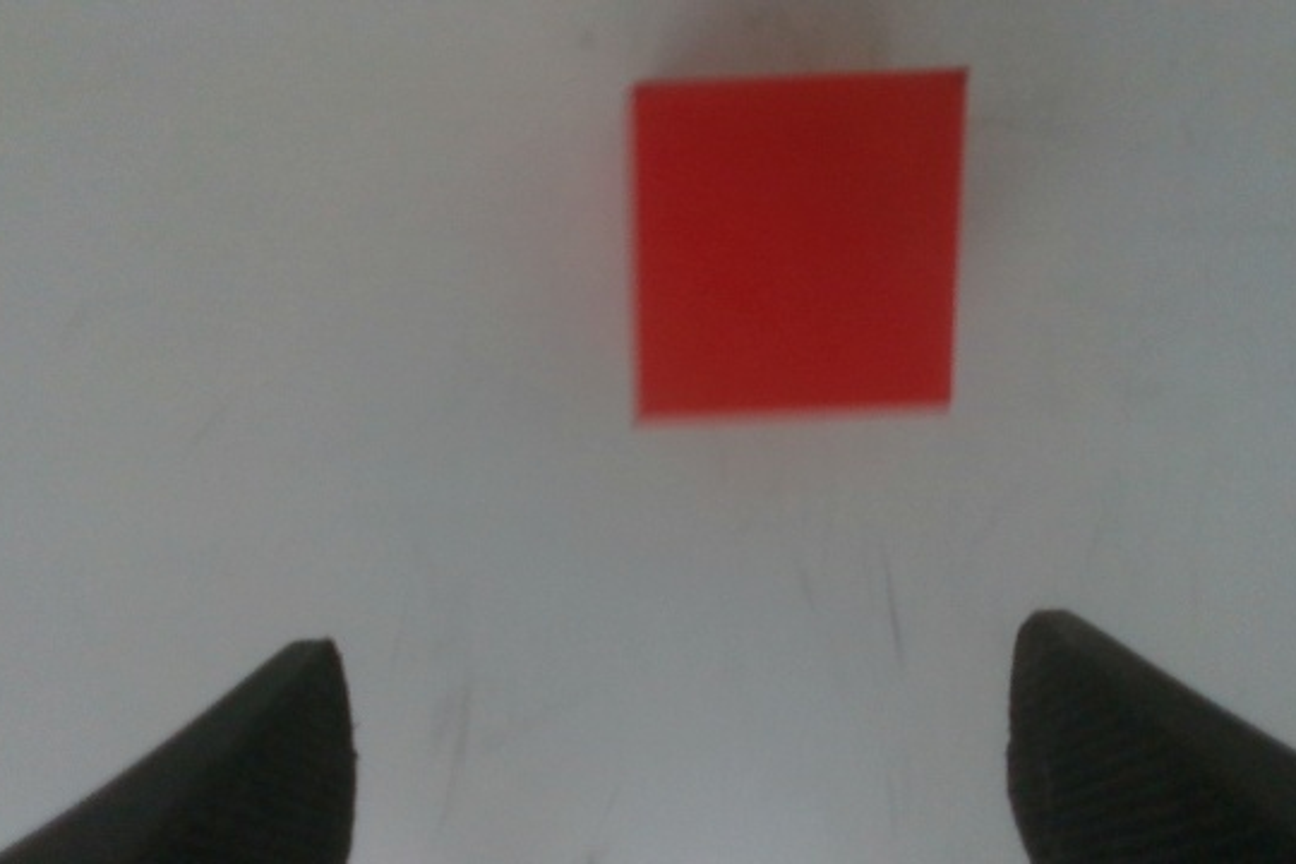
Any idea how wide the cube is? 50 mm.
